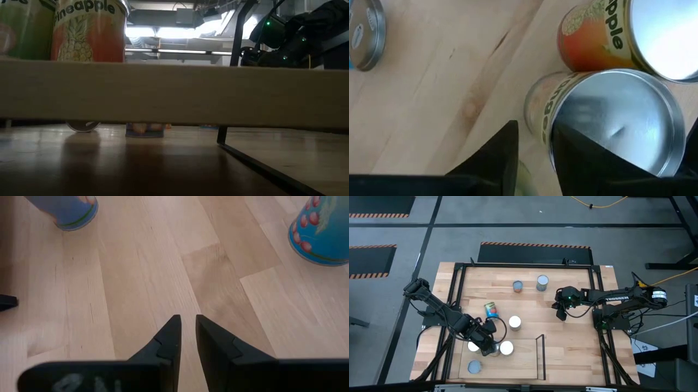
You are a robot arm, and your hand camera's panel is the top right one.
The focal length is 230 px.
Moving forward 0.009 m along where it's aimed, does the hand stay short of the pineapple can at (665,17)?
Yep

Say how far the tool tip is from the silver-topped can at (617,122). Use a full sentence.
Measured from the fingertips, the silver-topped can at (617,122) is 4.3 cm away.

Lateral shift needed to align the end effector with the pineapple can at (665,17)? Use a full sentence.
Relative to the jaws, the side-to-side position of the pineapple can at (665,17) is 6.5 cm to the right.

